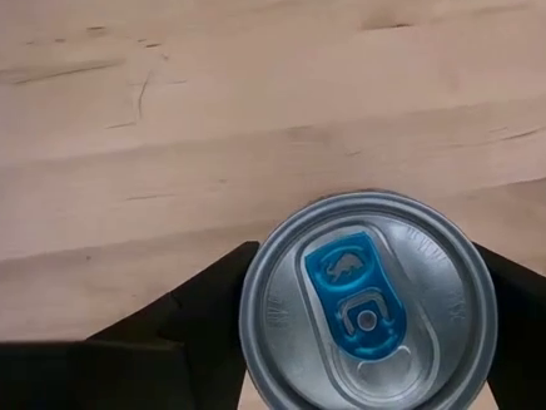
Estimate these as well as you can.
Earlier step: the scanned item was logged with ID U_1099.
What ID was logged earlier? U_1099
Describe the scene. A silver drink can with a blue pull tab is seen from above, between the dark jaws of a gripper. Below it is a light wooden surface with visible grain and small dark marks.
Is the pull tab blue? Yes, it's blue.
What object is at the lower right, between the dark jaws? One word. Can
